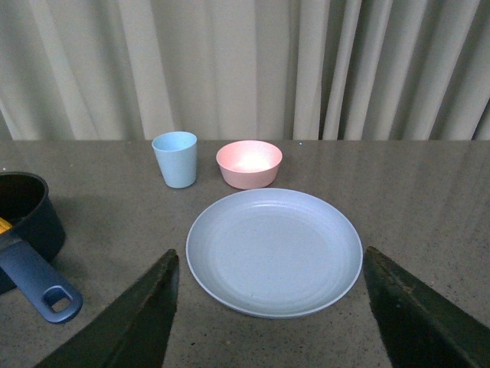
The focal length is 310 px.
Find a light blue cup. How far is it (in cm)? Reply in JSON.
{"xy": [172, 157], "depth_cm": 50.5}
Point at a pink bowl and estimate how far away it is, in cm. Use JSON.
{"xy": [249, 162], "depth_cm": 60.7}
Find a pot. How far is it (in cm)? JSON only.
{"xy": [21, 264], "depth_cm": 28.9}
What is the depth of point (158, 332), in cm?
8.1
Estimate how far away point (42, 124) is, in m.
0.743
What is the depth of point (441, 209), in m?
0.495
